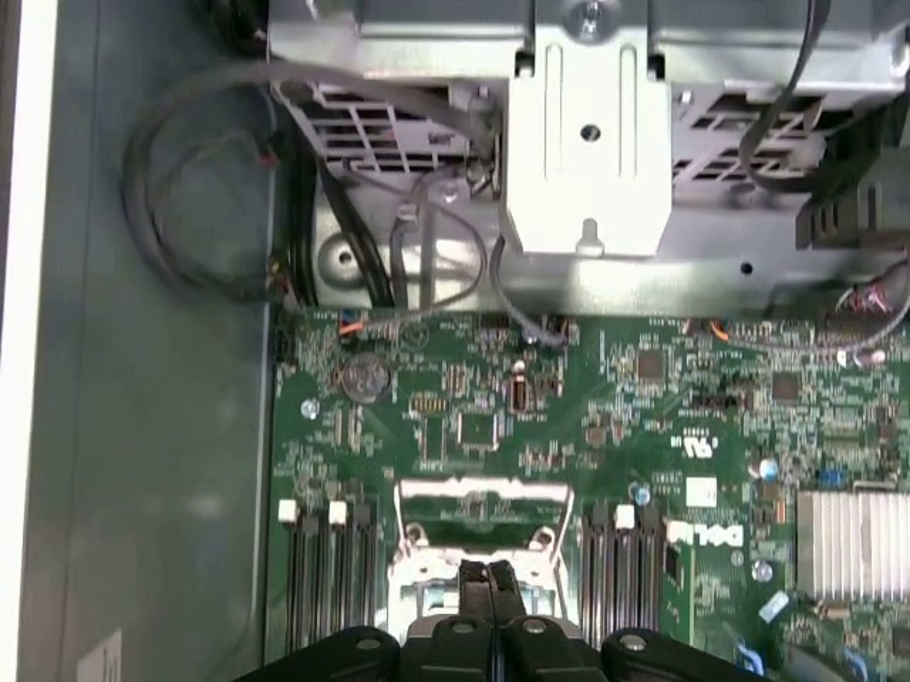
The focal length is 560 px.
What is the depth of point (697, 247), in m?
0.258
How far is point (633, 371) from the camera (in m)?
0.242
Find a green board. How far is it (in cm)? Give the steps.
Location: (643, 411)
Edges: (271, 483), (795, 499)
Size in pixels = sqrt((795 - 271)^2 + (499 - 483)^2) = 524 px
Actual size ≈ 22.6 cm
Distance from the camera = focal length * actual size / size in pixels = 560 * 22.6 / 524 = 24.2 cm
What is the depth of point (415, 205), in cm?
25.9
